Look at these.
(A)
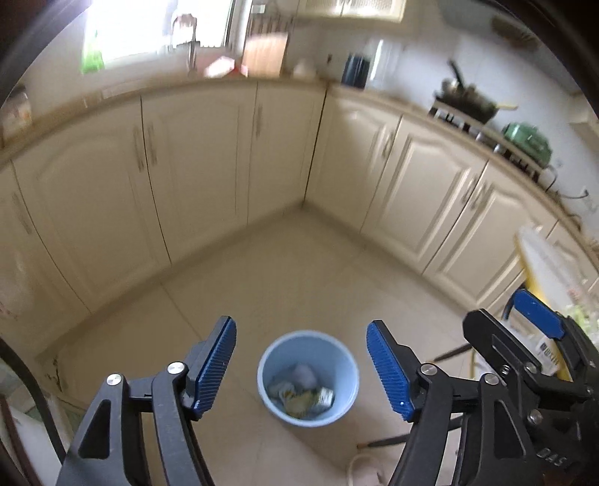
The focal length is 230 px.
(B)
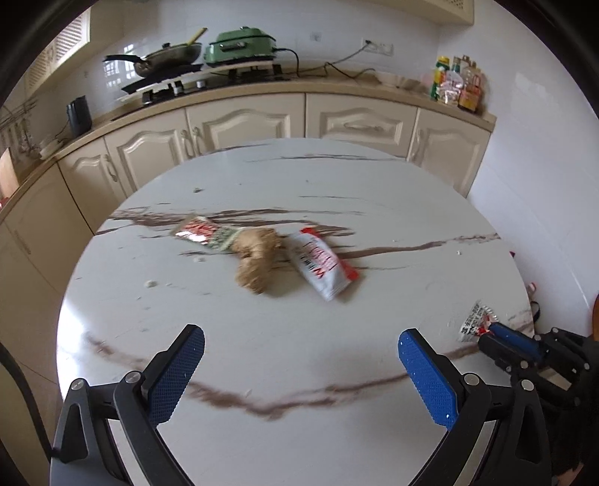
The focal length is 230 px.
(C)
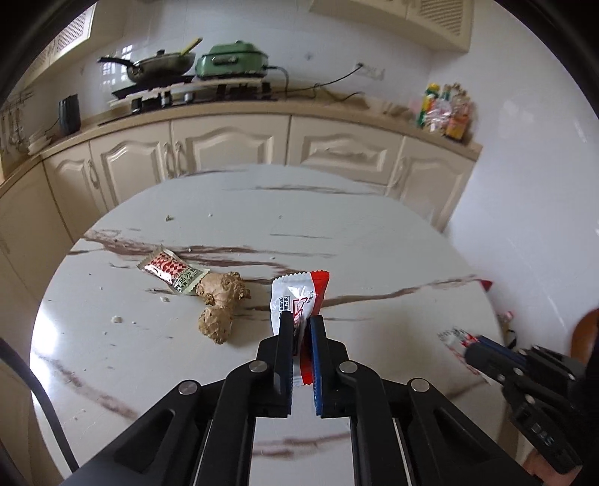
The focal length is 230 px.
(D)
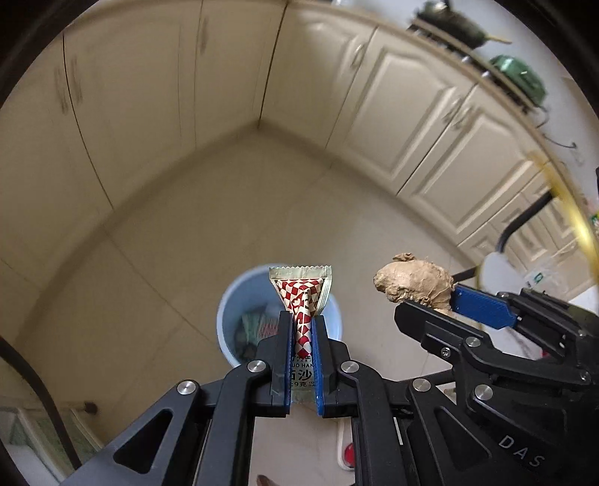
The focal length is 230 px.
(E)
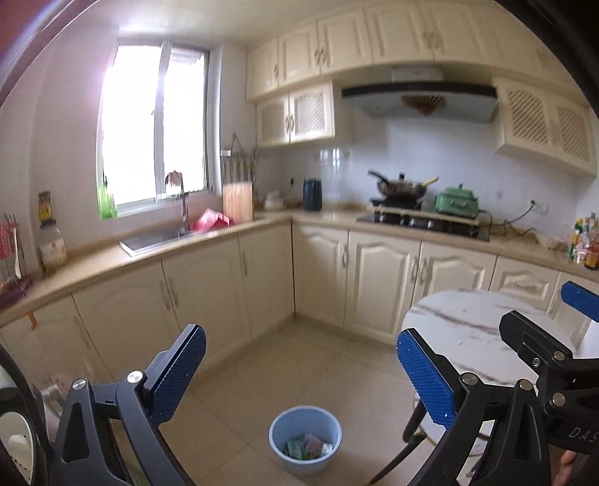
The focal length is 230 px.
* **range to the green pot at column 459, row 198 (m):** 0.995
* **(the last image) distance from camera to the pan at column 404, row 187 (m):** 1.239
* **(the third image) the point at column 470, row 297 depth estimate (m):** 0.200
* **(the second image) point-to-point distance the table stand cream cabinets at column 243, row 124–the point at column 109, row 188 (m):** 0.683
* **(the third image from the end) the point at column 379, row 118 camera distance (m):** 0.624
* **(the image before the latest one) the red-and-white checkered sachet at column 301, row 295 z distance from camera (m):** 0.135
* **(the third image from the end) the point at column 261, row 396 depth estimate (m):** 0.065
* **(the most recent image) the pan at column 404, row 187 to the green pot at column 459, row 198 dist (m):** 0.340
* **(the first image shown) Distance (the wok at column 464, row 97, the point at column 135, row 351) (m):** 1.616
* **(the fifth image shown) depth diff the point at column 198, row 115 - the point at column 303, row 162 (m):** -0.520
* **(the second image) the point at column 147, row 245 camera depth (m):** 0.217
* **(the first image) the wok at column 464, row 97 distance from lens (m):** 0.622
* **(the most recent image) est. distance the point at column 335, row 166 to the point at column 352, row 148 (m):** 0.215
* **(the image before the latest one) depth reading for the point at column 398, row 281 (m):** 0.147
